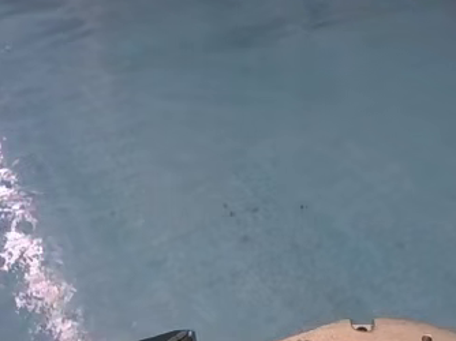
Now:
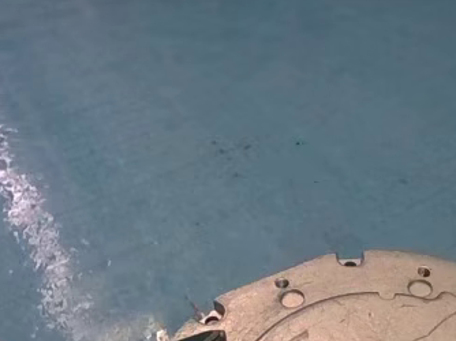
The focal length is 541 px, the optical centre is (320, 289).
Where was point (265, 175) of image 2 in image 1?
[273, 238]
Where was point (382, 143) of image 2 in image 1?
[381, 210]
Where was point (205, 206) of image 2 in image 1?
[217, 268]
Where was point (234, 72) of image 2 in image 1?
[243, 139]
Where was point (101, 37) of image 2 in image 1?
[120, 103]
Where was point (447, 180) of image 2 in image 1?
[440, 246]
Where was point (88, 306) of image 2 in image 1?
out of view
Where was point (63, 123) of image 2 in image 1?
[85, 185]
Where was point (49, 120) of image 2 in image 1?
[72, 183]
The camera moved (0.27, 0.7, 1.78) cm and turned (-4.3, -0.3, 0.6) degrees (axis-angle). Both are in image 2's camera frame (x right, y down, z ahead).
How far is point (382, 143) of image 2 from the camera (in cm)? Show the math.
Same point in image 1: (381, 210)
Lens distortion: small
Without the rotation = (381, 210) rotated by (4.3, 0.3, -0.6) degrees = (384, 167)
Parallax in y = 167 - 143 = 24 px
Pixels from centre = 167 - 289 = -122 px
Depth = (focal length * move down - pixels from centre * move ahead) / parallax = (541 * 0.7 - (-122) * 1.78) / 24 = (378.7 - (-217.16)) / 24 = 595.86 / 24 = 24.8 cm
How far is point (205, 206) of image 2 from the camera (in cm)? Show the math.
Same point in image 1: (217, 268)
Lens distortion: small
Without the rotation = (217, 268) rotated by (4.3, 0.3, -0.6) degrees = (219, 228)
Parallax in y = 228 - 206 = 22 px
Pixels from centre = 228 - 289 = -61 px
Depth = (focal length * move down - pixels from centre * move ahead) / parallax = (541 * 0.7 - (-61) * 1.78) / 22 = (378.7 - (-108.58)) / 22 = 487.28 / 22 = 22.1 cm
